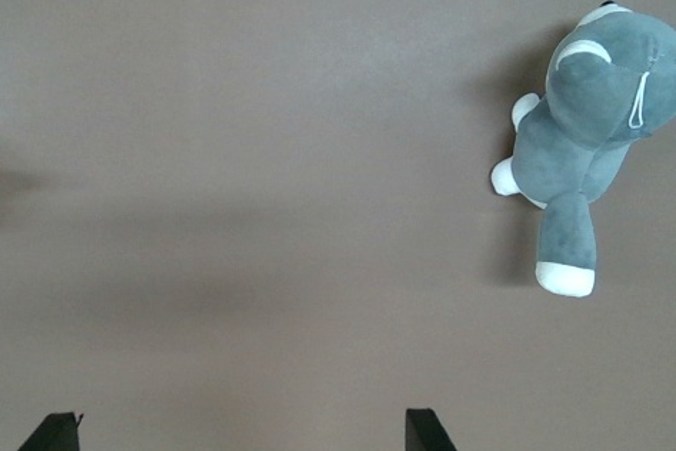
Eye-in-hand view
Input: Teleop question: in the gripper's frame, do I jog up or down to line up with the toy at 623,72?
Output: up
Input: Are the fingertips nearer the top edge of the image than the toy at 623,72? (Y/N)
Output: N
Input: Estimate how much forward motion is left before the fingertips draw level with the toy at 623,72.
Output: 30.3 cm
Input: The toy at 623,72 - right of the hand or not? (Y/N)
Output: Y
